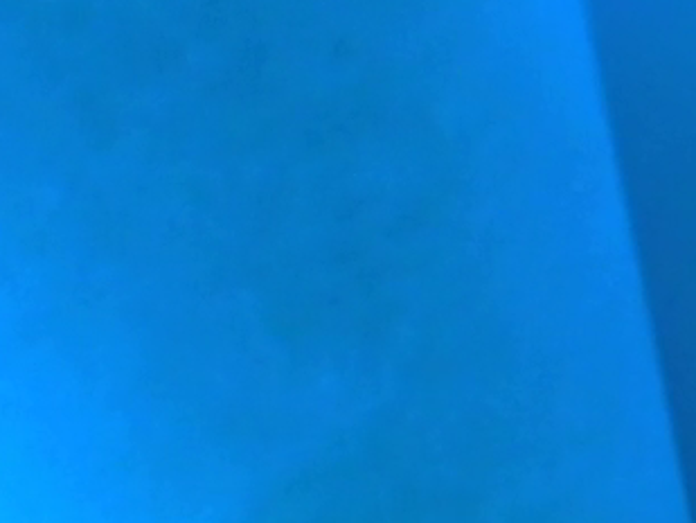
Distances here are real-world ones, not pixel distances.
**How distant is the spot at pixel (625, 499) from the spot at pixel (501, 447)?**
9 mm

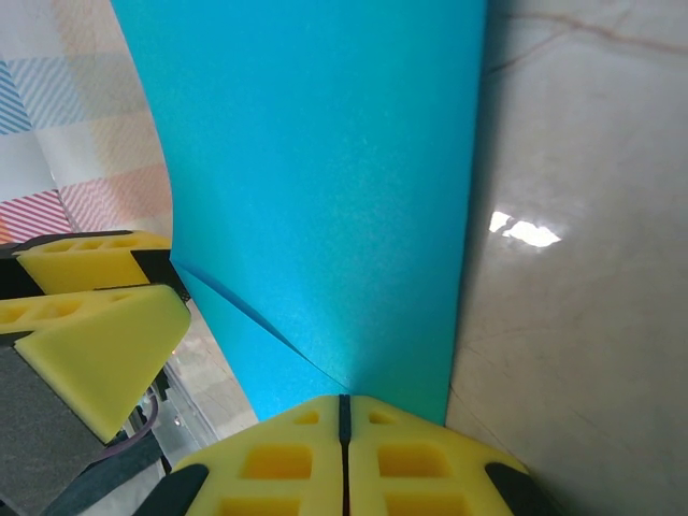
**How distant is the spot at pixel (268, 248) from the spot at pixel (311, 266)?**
15 mm

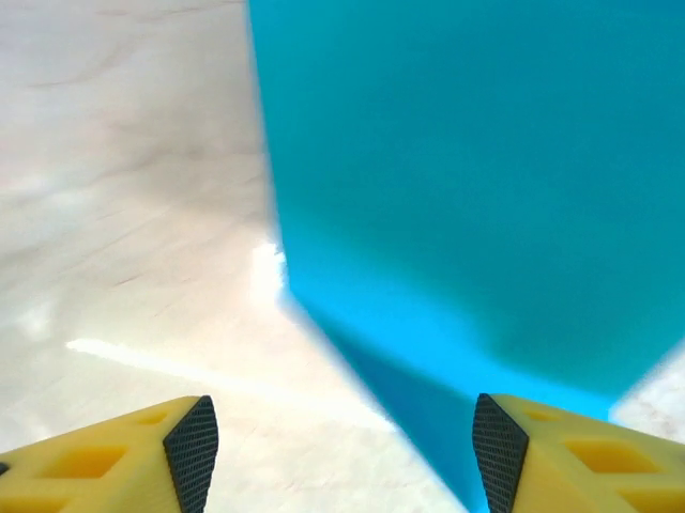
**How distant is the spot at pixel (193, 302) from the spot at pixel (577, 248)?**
126 mm

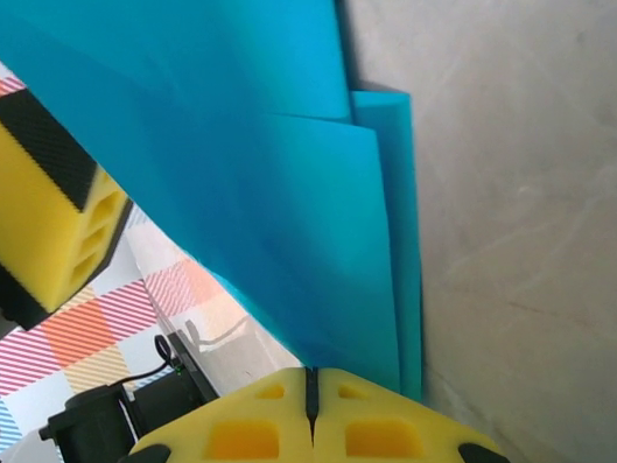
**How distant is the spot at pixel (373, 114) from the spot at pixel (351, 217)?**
19 mm

